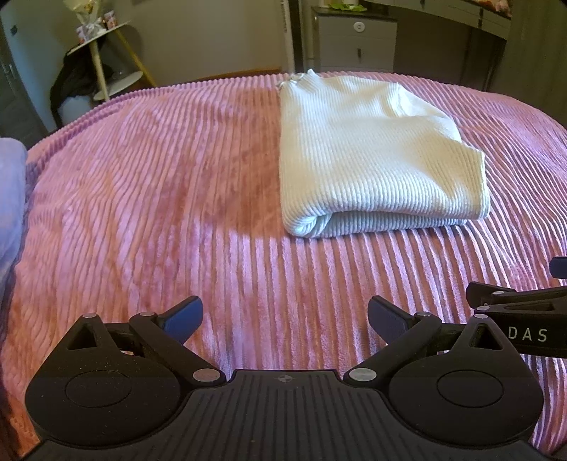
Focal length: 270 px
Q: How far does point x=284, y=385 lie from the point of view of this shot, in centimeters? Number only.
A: 5.8
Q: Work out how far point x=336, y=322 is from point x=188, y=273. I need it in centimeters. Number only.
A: 13.5
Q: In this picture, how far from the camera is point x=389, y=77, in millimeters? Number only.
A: 410
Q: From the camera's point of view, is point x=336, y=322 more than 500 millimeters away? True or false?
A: false
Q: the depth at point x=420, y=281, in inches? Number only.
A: 8.0
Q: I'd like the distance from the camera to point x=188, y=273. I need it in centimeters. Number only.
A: 22.8
